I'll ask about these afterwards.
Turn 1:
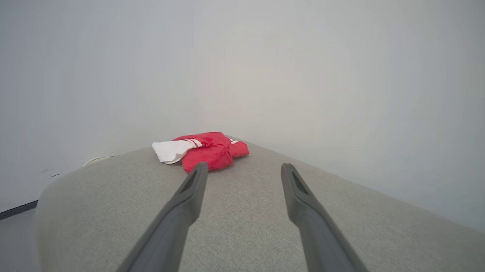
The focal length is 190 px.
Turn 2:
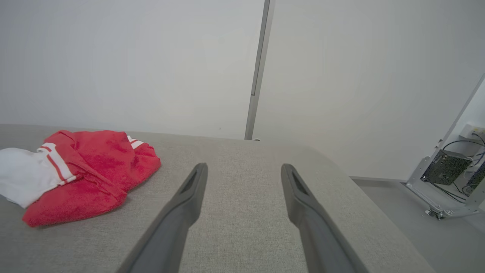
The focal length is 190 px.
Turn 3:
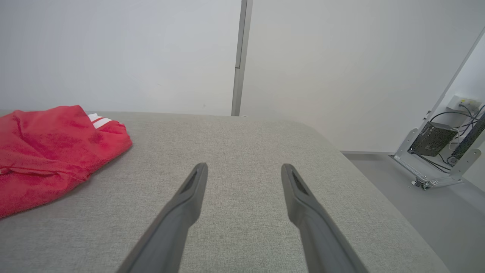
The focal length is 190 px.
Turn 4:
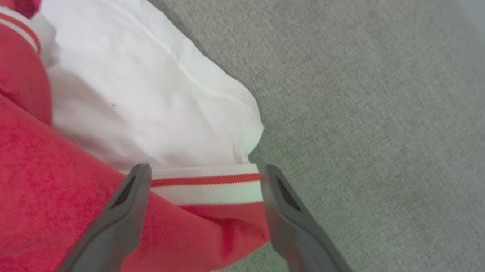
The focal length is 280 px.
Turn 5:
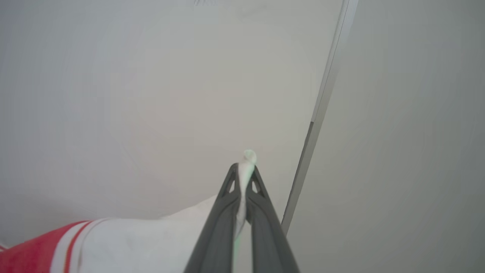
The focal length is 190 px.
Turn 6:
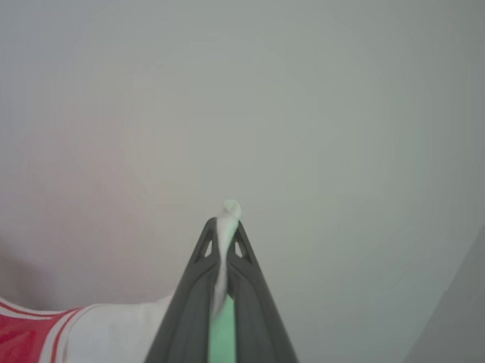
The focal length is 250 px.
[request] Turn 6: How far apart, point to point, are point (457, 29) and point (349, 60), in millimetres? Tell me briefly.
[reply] 75 millimetres
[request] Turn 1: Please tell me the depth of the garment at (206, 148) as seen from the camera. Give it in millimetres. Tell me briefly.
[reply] About 427 millimetres from the camera.
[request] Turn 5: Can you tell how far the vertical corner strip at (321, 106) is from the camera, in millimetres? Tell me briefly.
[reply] About 354 millimetres.
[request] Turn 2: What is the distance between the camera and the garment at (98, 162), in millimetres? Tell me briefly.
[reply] It's 252 millimetres away.
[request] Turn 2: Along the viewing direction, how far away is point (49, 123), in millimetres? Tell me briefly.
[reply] Maybe 617 millimetres.
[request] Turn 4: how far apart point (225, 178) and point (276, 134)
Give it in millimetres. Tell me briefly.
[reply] About 40 millimetres, straight-line.
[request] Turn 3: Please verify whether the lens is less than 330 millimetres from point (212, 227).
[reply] Yes.
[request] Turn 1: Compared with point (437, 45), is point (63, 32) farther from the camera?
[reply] Yes.
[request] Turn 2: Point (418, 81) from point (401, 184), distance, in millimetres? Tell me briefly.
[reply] Estimated: 564 millimetres.
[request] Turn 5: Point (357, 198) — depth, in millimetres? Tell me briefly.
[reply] Looks like 399 millimetres.
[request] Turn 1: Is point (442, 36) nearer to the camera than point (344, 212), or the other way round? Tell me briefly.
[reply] Point (344, 212), it seems.
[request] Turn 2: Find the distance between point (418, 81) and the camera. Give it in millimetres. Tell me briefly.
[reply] 731 millimetres or so.
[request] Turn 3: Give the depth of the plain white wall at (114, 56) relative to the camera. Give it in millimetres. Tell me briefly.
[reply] Roughly 533 millimetres.
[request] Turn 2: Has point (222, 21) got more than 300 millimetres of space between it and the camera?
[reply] Yes.
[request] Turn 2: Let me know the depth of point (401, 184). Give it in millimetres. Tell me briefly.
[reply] Roughly 1001 millimetres.
